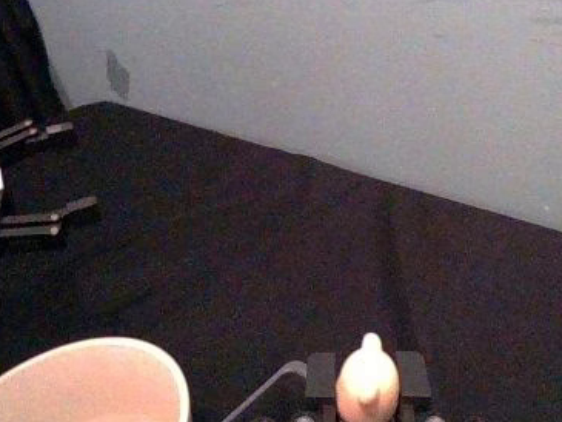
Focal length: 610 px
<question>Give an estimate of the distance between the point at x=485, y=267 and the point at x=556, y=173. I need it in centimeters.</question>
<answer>around 8.6 centimeters</answer>
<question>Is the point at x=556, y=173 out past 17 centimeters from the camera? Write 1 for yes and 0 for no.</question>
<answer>1</answer>
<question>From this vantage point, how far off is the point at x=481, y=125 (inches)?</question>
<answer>around 17.6 inches</answer>
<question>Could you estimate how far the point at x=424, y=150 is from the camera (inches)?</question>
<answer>around 19.8 inches</answer>
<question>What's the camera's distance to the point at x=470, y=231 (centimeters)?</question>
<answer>around 45.6 centimeters</answer>
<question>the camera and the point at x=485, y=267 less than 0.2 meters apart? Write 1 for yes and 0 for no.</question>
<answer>0</answer>
